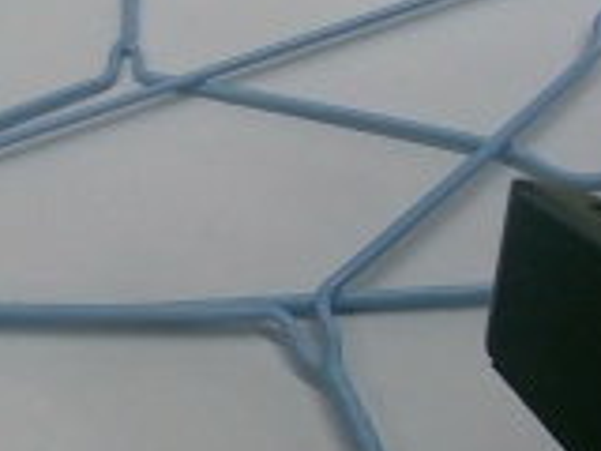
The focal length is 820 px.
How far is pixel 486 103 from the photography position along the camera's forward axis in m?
0.27

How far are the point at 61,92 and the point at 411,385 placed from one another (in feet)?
0.51

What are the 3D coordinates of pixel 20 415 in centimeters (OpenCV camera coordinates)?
(-7.4, 5.1, 21.0)

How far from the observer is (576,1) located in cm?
29.9

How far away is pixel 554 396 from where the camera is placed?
0.10 metres

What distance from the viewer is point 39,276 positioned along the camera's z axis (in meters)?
0.24

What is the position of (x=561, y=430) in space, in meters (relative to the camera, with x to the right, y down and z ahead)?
(0.028, 0.022, 0.098)

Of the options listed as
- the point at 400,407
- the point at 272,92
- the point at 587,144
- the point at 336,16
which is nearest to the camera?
the point at 400,407

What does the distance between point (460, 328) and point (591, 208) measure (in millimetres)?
128

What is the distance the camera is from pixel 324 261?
0.24 m

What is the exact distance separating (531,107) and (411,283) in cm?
7.4

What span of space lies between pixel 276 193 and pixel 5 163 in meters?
0.09

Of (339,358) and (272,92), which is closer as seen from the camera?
(339,358)

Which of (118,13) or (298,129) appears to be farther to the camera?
(118,13)

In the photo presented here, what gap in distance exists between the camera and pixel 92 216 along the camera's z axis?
25.1 cm

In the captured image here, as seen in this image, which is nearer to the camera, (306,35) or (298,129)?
(298,129)

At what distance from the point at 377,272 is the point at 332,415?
0.04 m

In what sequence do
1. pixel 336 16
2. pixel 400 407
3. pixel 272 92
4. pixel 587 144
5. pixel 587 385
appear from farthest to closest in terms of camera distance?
pixel 336 16, pixel 272 92, pixel 587 144, pixel 400 407, pixel 587 385

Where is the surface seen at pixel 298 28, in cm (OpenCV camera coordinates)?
(-0.2, -7.2, 30.1)

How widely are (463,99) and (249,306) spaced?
10.1 centimetres

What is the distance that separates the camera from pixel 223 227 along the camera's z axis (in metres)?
0.25

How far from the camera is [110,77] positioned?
28.7 cm

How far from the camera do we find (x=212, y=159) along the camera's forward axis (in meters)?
0.26
